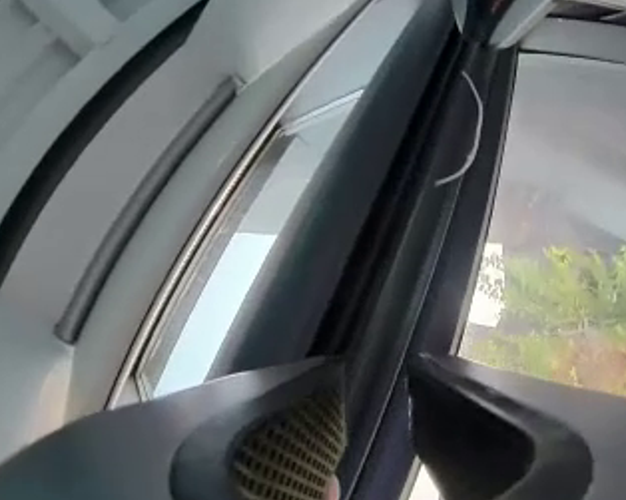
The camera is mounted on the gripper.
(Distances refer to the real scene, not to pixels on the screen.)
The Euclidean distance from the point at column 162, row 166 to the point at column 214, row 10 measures 38.0 centimeters.
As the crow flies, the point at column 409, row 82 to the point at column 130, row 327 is 24.8 centimeters.
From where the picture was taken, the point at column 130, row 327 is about 19.5 centimeters away.
